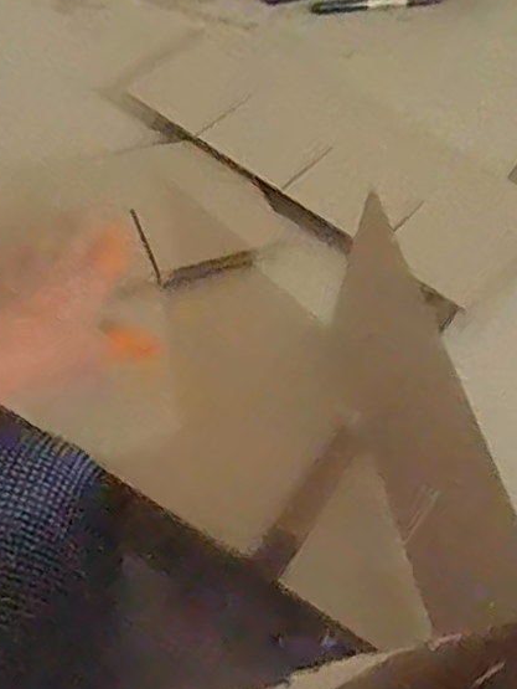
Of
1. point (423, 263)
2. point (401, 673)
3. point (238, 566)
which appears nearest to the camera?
point (401, 673)

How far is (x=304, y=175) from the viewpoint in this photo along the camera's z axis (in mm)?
613

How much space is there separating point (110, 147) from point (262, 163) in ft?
0.422

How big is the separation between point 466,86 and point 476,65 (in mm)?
35

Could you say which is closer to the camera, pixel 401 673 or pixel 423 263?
pixel 401 673

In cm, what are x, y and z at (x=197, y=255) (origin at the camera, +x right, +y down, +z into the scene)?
(-4.8, -6.9, 58.0)

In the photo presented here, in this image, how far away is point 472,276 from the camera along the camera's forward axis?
57.7cm

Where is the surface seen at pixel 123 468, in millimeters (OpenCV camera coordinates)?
(-85, 78, 446)

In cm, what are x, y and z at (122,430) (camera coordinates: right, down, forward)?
(-8.7, 5.5, 45.8)

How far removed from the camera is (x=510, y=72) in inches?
30.11

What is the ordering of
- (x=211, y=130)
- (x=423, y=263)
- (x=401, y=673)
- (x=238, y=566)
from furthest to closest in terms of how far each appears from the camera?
(x=211, y=130) > (x=423, y=263) > (x=238, y=566) > (x=401, y=673)

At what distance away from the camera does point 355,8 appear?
2.612 feet

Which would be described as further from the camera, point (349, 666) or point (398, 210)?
point (398, 210)

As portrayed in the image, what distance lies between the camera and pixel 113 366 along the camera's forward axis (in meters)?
0.472

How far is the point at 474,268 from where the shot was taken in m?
0.580

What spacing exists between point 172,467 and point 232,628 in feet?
0.351

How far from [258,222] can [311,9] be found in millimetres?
322

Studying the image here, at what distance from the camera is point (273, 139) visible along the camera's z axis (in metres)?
0.634

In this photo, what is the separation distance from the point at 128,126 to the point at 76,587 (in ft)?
1.280

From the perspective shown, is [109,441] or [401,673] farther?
[109,441]

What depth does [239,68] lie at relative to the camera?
701 millimetres

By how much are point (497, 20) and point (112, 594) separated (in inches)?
28.10

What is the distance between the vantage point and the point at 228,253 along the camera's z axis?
0.586 metres
